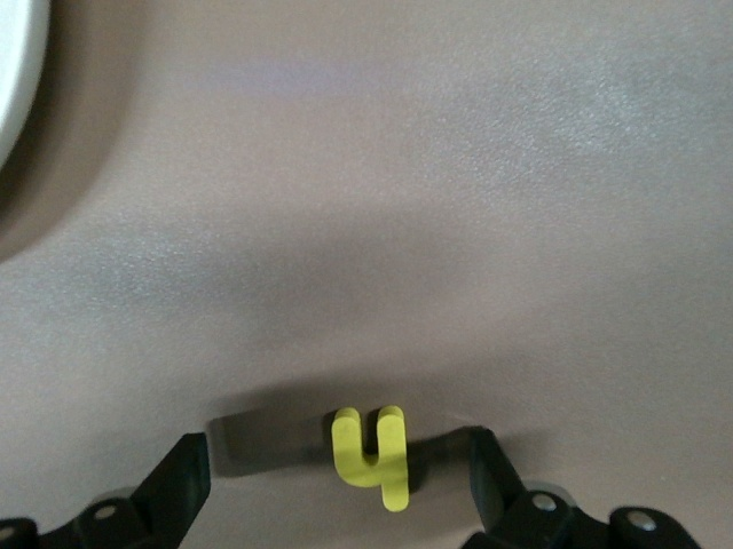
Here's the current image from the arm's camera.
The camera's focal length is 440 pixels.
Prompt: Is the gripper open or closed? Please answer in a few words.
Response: The gripper is open.

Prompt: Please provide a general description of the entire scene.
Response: A yellow piece shaped like the numeral 4 lies on a plain greyish surface, between the two black fingers of a gripper at the lower edge of the view. Part of a pale, curved object is visible in the upper left corner, and soft shadows fall across the surface.

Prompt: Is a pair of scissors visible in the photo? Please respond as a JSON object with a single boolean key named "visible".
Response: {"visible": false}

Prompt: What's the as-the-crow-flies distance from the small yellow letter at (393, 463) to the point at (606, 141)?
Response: 11.7 centimeters.

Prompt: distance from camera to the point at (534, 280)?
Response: 13.5 centimeters.

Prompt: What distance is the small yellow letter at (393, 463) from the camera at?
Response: 13.9 centimeters.

